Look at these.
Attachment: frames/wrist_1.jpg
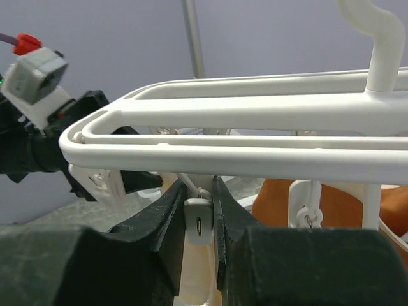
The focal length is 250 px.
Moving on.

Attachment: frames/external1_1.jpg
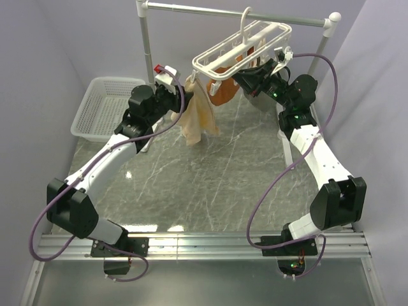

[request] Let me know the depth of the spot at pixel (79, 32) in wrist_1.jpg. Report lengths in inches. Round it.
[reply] 26
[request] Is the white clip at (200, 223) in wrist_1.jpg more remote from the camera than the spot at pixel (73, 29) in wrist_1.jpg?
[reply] No
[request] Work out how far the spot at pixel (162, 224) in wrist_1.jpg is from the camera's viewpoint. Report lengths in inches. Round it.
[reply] 3
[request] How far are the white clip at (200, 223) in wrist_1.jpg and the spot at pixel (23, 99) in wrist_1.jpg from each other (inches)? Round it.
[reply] 9
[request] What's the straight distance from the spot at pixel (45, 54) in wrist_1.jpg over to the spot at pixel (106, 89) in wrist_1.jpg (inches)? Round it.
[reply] 22
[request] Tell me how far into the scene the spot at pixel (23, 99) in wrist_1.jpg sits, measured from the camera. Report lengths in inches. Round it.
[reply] 9
